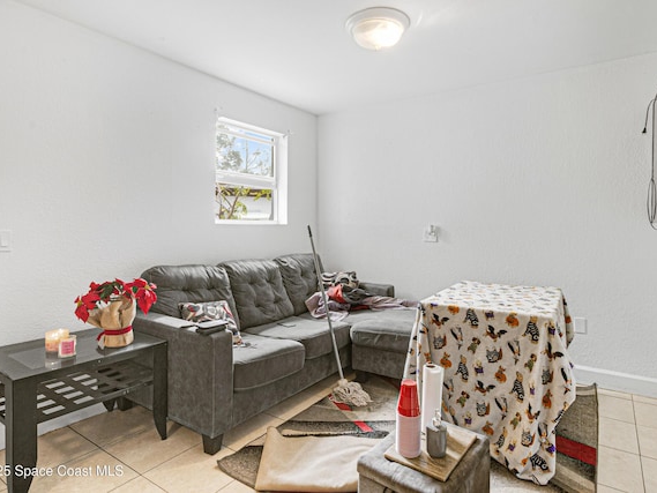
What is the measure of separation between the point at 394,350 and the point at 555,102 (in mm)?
2273

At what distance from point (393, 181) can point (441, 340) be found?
6.95 feet

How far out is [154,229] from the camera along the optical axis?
2.86 meters

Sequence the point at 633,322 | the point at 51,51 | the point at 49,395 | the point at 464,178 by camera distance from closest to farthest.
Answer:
1. the point at 49,395
2. the point at 51,51
3. the point at 633,322
4. the point at 464,178

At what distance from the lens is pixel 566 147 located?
9.82ft

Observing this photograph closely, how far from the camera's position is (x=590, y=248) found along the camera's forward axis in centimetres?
292

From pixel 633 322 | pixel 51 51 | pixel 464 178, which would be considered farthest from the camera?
pixel 464 178

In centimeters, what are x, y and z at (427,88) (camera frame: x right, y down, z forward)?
(87, -138, 343)

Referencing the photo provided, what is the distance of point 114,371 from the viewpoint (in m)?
2.24

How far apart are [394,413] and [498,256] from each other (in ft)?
5.27

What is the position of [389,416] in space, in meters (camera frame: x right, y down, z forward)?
(0.38, 1.06, 2.47)

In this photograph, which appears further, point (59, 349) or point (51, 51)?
point (51, 51)

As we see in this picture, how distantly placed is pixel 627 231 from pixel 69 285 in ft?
12.3

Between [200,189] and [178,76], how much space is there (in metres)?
0.84

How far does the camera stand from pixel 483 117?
3.33 meters

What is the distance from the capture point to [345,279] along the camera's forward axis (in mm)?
3624

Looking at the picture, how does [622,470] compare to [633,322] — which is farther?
[633,322]

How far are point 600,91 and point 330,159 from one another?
2420 millimetres

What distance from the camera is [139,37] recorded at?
2.59m

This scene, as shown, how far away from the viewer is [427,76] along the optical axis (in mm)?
3168

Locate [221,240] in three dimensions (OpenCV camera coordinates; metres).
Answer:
(-0.90, -0.05, 3.36)

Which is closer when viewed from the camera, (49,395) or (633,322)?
(49,395)

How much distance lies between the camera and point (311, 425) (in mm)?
2353
